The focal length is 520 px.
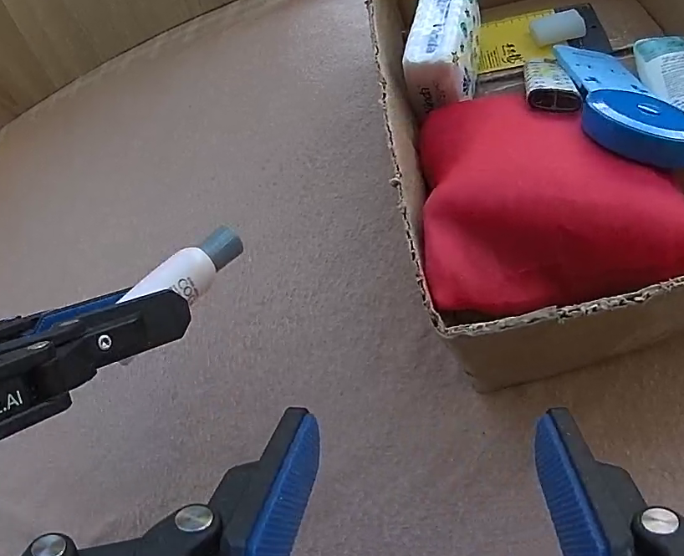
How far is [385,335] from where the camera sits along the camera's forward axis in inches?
8.92

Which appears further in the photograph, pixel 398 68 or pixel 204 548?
pixel 398 68

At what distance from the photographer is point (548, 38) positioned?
252 millimetres

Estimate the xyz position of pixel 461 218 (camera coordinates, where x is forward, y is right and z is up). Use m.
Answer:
(0.163, 0.038, 0.019)

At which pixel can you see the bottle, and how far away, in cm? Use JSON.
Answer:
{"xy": [184, 271], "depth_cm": 19.8}

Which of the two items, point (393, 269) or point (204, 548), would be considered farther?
point (393, 269)

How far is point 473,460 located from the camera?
185 millimetres

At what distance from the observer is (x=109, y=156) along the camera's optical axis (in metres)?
0.417

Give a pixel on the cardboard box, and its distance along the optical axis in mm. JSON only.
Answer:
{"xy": [665, 308], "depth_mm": 131}

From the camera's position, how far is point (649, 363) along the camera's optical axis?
172 millimetres

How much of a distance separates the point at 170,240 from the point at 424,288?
21.8 centimetres

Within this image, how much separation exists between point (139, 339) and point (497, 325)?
0.396 ft

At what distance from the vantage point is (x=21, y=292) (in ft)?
1.272

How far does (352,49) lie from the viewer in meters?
0.341

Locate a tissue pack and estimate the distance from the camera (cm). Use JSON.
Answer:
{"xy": [443, 41], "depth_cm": 21.5}

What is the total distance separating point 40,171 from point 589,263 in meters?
0.538

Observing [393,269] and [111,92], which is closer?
[393,269]

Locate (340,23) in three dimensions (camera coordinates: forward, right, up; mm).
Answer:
(367, -7, 196)

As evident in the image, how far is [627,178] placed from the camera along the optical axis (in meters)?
0.151

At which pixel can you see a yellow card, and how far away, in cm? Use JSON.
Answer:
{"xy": [502, 45], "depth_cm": 27.1}

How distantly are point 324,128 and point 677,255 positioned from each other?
225 mm
